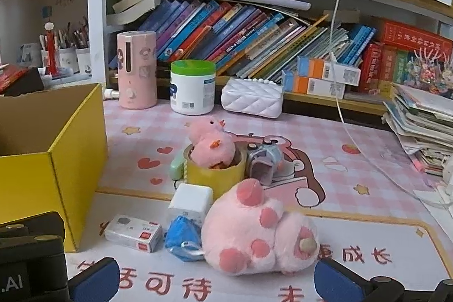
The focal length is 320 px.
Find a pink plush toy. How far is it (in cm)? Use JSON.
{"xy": [248, 235], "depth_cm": 26.0}
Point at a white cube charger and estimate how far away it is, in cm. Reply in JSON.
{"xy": [192, 200], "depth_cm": 35.0}
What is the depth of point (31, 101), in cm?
41.1
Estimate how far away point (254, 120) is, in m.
0.62
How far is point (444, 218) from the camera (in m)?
0.38
